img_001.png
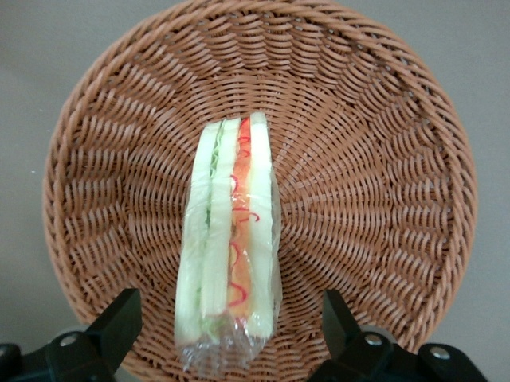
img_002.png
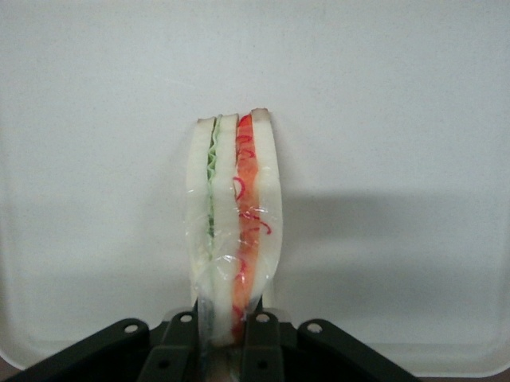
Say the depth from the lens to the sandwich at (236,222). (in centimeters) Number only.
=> 14.2
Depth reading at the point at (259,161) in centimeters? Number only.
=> 16.3
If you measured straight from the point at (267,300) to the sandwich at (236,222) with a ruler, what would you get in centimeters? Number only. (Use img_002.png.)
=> 10.2
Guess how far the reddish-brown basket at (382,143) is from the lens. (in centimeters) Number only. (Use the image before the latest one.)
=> 23.9
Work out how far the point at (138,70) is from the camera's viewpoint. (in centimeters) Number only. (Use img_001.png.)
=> 20.9
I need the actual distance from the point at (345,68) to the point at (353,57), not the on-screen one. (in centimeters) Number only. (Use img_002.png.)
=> 0.9
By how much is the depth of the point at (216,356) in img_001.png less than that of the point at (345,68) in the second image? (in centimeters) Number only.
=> 5.5
